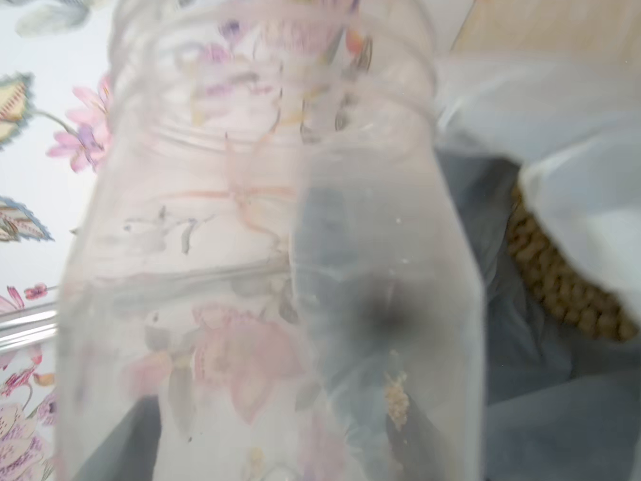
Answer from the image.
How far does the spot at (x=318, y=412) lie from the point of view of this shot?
The spot at (x=318, y=412) has a depth from the camera of 145 mm.
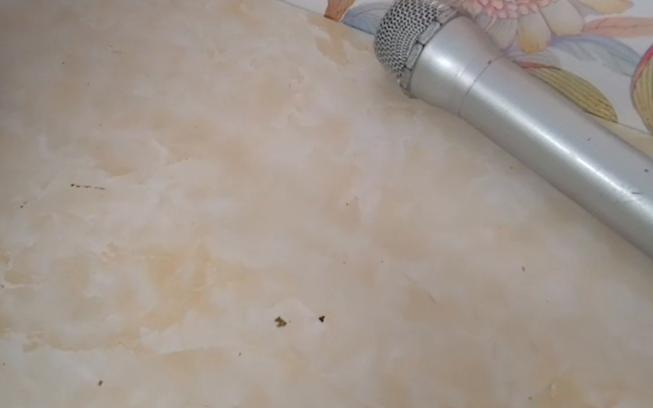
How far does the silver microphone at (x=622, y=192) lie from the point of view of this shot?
The silver microphone at (x=622, y=192) has a depth from the camera of 257 mm.
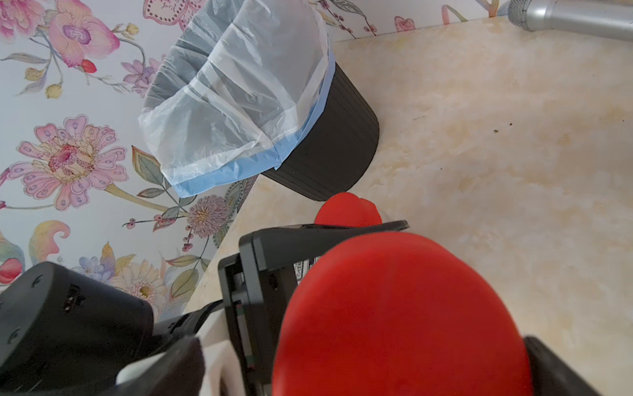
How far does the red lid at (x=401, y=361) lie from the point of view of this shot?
The red lid at (x=401, y=361) has a depth from the camera of 79 mm.
